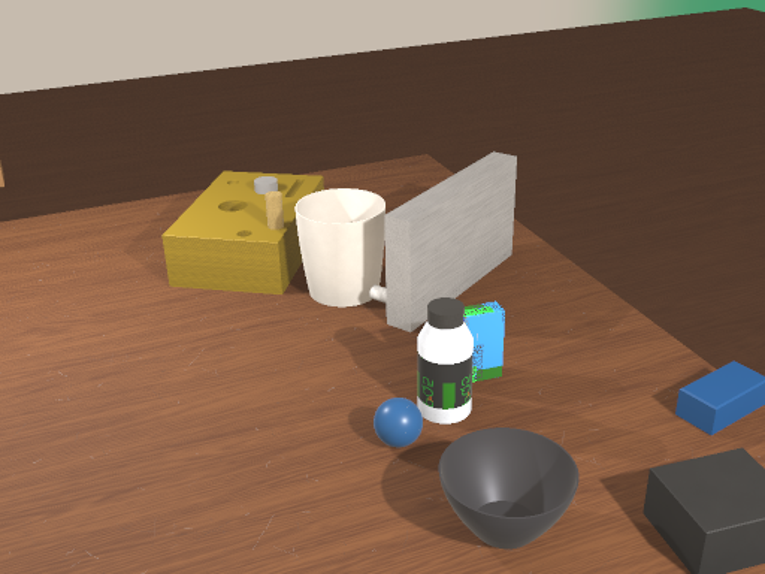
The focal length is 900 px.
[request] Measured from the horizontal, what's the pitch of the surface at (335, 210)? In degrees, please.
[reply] roughly 87 deg
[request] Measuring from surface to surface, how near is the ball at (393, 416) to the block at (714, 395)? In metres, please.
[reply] roughly 0.216 m
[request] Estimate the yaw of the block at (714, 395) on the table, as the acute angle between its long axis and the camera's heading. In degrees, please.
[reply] roughly 56 deg
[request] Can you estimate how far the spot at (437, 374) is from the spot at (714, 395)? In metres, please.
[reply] roughly 0.228 m
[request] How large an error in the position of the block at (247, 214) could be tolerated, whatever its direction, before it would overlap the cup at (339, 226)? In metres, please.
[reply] roughly 0.019 m
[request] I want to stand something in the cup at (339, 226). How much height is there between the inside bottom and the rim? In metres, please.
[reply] roughly 0.096 m
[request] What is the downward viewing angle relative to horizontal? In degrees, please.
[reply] roughly 28 deg
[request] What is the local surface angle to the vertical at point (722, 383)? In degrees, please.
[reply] roughly 90 deg
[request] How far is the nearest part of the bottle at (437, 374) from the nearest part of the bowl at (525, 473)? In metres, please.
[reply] roughly 0.078 m
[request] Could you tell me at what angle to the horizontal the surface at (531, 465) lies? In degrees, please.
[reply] roughly 64 deg
